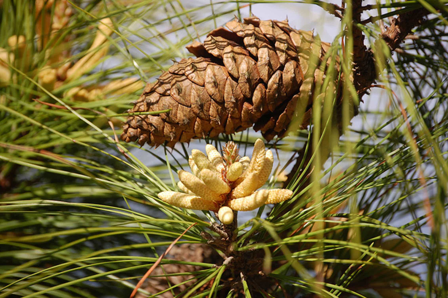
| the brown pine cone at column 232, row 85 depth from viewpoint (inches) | 9.9 |
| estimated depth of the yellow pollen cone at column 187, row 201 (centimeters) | 23.2 |
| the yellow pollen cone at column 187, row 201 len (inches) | 1.0 |
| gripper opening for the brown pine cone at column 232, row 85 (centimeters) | 5.4 |
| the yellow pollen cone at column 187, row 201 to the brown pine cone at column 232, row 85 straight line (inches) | 2.2 |
